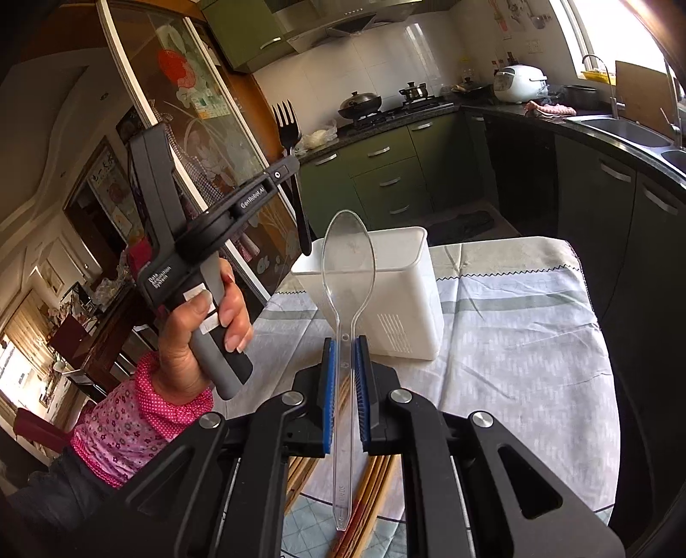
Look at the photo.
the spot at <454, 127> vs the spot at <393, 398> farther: the spot at <454, 127>
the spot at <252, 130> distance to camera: 56 inches
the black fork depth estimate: 9 inches
